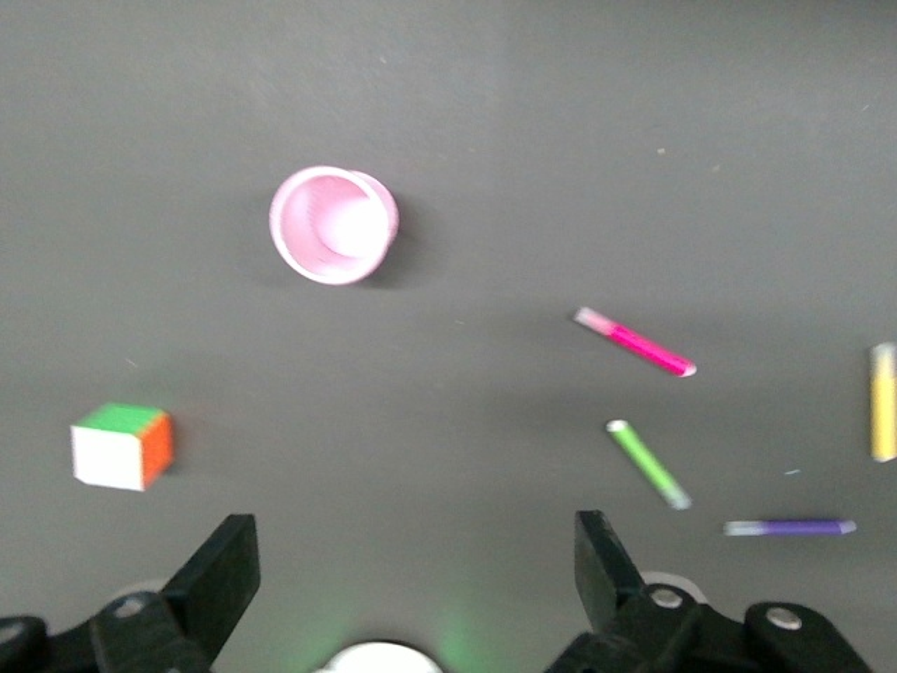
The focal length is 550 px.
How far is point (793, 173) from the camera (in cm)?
49.5
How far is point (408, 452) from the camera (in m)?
0.587
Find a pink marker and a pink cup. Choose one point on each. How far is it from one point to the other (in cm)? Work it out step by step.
Pink marker: pixel (618, 332), depth ~ 53.7 cm
Pink cup: pixel (334, 216), depth ~ 50.2 cm
Difference in the image plane ~ 29.4 cm
Depth difference = 53.7 - 50.2 = 3.5 cm
Distance = sqrt(difference in the image plane**2 + depth difference**2) = sqrt(29.4**2 + 3.5**2) = 29.6 cm
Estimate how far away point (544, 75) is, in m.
0.473
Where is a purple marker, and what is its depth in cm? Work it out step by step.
Position in the image: (808, 526)
Edge pixels: (723, 527), (855, 527)
Size in pixels = 855 - 723 = 132 px
Physical size ~ 14.6 cm
Depth = focal length * physical size / size in pixels = 550 * 14.6 / 132 = 60.8 cm
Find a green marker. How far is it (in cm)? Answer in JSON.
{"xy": [621, 431], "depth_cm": 56.3}
